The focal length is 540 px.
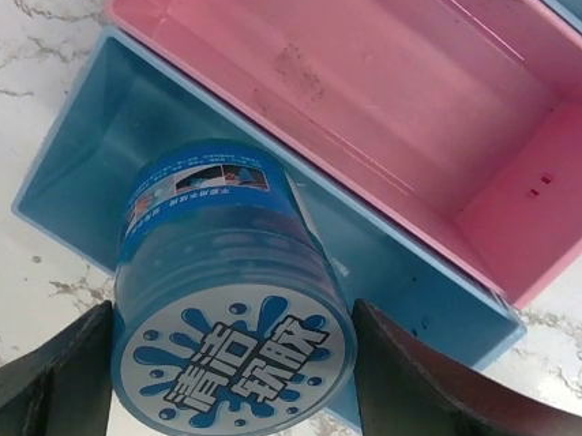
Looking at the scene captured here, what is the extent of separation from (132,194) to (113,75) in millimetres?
50

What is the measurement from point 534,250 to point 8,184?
22.8cm

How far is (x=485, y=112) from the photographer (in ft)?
0.778

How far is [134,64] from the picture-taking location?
0.216 m

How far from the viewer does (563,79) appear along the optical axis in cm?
20.6

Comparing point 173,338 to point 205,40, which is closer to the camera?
point 173,338

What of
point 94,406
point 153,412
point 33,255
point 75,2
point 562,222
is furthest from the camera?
point 33,255

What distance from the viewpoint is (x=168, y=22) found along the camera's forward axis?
218mm

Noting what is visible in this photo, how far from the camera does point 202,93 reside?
163 millimetres

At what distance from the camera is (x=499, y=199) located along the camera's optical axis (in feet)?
0.750

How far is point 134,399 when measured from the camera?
128 millimetres

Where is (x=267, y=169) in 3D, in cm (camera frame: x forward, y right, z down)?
(16.8, -0.8, -1.5)

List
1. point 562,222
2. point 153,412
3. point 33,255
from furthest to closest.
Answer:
point 33,255, point 562,222, point 153,412

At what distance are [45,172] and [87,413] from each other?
103 mm

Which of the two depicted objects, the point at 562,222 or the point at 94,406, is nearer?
the point at 94,406

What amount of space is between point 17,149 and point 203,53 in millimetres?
104

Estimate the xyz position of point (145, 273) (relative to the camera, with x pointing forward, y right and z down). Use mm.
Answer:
(125, -35, 13)

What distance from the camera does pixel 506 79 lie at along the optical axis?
0.762ft

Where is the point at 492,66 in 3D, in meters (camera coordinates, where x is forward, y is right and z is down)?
(0.231, 0.082, -0.062)

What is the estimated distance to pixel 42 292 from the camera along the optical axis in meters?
0.265

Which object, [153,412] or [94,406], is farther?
[153,412]

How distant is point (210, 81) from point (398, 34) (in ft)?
0.319

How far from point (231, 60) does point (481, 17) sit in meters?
0.099
